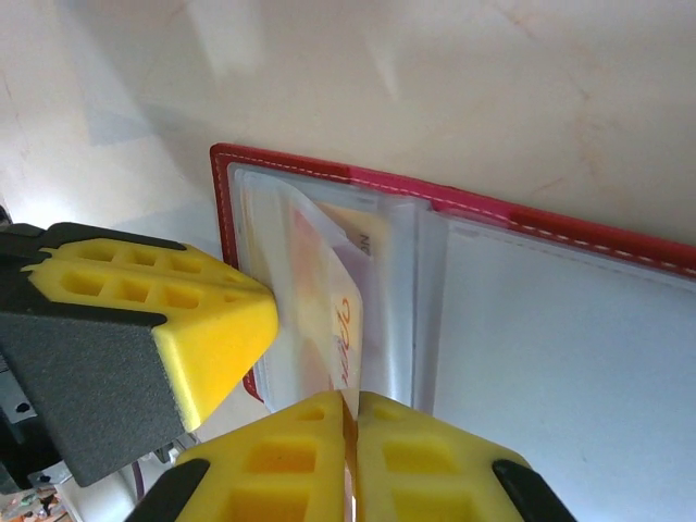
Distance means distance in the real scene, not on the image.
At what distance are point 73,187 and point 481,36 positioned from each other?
0.971 ft

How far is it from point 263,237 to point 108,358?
0.172 ft

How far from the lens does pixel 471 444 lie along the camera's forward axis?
0.221 feet

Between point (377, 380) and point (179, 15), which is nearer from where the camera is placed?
point (377, 380)

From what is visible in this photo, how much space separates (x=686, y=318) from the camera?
6.2cm

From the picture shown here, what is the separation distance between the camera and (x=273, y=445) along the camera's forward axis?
7.1cm

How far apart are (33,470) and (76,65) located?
18.2 cm

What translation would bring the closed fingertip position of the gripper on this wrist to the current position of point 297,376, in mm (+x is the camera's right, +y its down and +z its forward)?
(-17, 4, 45)

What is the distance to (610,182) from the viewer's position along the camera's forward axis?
0.07m

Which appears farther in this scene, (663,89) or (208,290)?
(208,290)

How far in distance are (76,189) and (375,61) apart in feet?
0.87

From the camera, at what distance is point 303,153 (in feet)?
0.38

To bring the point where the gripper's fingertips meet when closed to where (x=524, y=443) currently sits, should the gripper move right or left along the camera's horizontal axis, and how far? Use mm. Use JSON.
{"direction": "right", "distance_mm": 36}

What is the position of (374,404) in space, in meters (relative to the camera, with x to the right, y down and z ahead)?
(0.006, 0.028, 0.083)

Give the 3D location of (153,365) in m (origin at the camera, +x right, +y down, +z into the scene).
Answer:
(-0.047, 0.026, 0.104)

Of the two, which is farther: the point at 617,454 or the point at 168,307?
the point at 168,307

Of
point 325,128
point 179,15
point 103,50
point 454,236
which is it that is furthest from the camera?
point 103,50

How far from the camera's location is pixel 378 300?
10.2 centimetres

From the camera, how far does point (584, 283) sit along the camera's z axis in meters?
0.07

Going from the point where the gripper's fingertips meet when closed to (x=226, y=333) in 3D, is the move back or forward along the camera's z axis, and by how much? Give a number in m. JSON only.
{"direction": "forward", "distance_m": 0.022}

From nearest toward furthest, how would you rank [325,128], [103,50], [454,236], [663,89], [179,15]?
[663,89], [454,236], [325,128], [179,15], [103,50]

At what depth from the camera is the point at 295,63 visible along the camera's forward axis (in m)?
0.11

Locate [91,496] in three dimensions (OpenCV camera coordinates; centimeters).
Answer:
(-28.6, 26.5, 47.5)

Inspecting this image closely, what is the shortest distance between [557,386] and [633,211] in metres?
0.03

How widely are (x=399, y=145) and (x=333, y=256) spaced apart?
30mm

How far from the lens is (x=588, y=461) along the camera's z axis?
7.8 cm

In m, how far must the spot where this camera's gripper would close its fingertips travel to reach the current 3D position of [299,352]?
0.04
